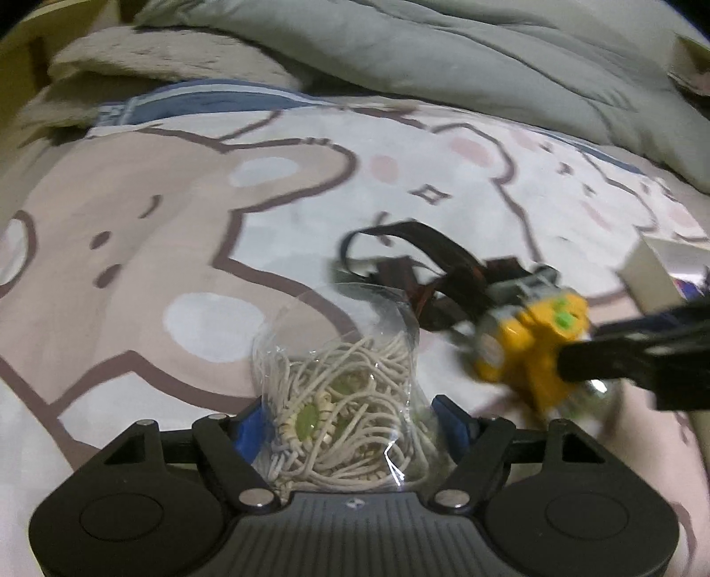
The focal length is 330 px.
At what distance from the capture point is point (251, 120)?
0.32 m

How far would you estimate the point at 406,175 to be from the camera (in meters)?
0.29

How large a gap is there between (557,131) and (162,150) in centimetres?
68.2

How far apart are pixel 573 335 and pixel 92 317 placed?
10.61 inches

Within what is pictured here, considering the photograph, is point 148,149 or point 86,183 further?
point 148,149

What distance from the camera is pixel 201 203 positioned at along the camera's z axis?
23.9 centimetres

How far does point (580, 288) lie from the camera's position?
227mm

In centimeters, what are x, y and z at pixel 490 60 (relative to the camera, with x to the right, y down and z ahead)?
(25.1, -48.7, 42.7)

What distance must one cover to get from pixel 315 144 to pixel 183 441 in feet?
1.01

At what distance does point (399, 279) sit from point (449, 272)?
3.4 cm

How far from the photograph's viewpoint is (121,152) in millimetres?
260

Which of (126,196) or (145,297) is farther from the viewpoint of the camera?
(126,196)

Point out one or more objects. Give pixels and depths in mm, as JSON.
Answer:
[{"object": "headlamp", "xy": [527, 337], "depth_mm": 150}]

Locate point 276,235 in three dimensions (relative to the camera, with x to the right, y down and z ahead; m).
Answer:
(-0.057, -0.066, 0.233)

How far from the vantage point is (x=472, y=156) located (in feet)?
1.00

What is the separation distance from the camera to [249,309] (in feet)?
0.63

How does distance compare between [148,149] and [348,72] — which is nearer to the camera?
[148,149]

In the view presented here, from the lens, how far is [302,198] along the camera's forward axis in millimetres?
259
